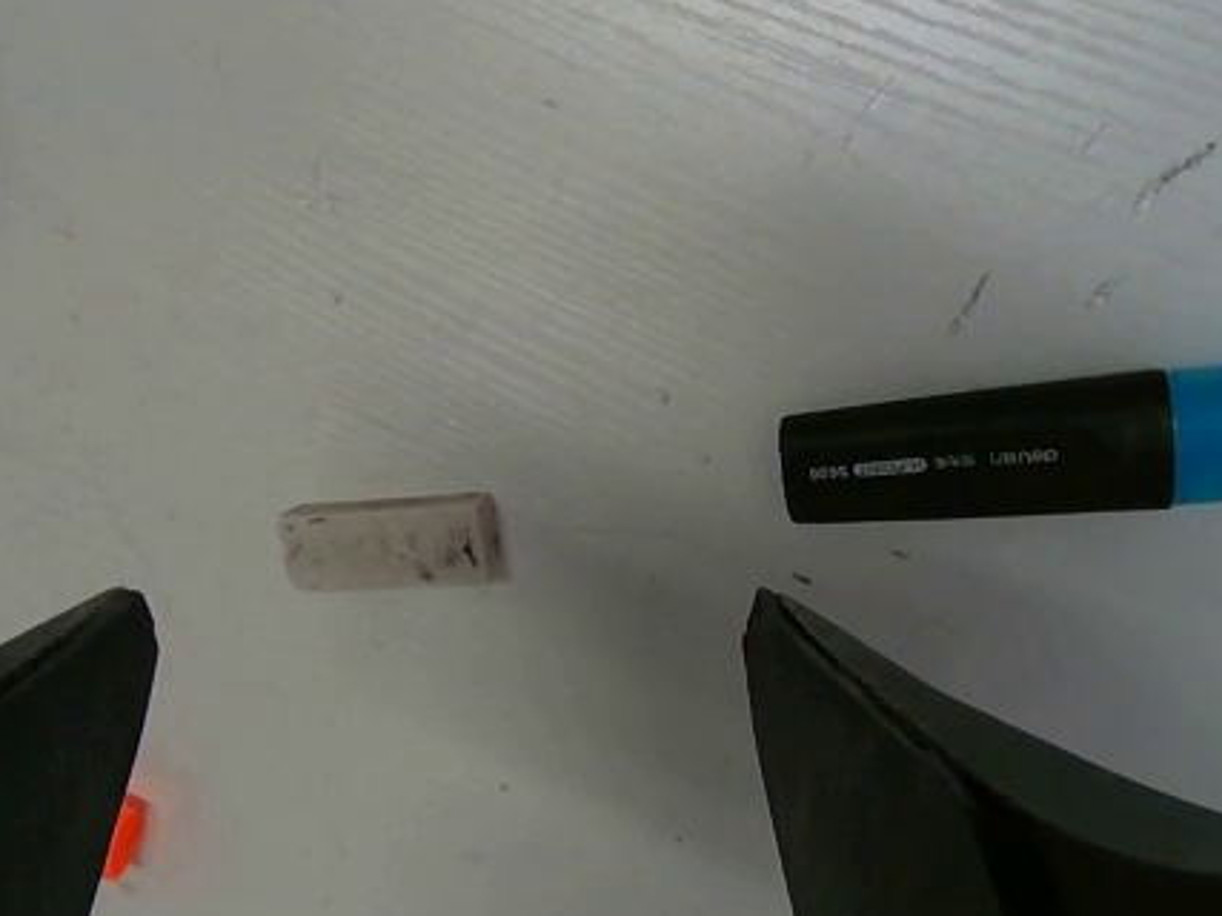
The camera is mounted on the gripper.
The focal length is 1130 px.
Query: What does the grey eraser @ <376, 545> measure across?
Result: 2.0 cm
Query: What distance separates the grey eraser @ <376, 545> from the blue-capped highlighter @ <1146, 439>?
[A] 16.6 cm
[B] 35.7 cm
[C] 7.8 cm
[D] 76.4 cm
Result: [A] 16.6 cm
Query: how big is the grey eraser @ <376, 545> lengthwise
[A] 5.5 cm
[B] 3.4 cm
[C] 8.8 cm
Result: [A] 5.5 cm
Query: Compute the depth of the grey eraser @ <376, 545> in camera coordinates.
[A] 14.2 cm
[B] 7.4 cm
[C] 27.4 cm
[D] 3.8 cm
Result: [C] 27.4 cm
